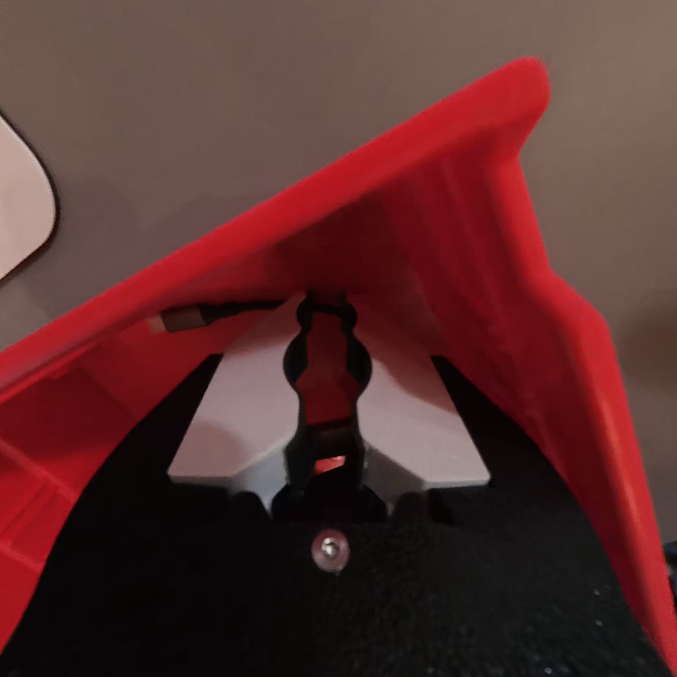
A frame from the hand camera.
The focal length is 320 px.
From this vantage point, how far off is the point at 22,415?
A: 5.7 inches
B: 2.7 inches
A
Estimate how far the point at 508,407 lies from the point at 278,639 in the physical scene.
A: 19.7 inches
B: 6.3 inches
C: 3.5 inches
D: 11.1 inches
C
Tell me which of the point at 92,24 and the point at 278,639 sits nearer to the lens.
A: the point at 278,639
B: the point at 92,24
A
Depth estimate for the point at 113,234, please.
A: 3.9 inches
B: 5.6 inches
C: 2.7 inches
D: 8.0 inches
B
Say whether the point at 508,407 is located less than 2.3 inches from the camera that shot this.
A: Yes
B: No
B
How far from the camera would you say the point at 514,113 is?
A: 1.4 inches
B: 0.6 inches
A
what depth is the point at 457,238 at
A: 13.6 inches
B: 6.2 inches
C: 2.9 inches
D: 1.3 inches
C
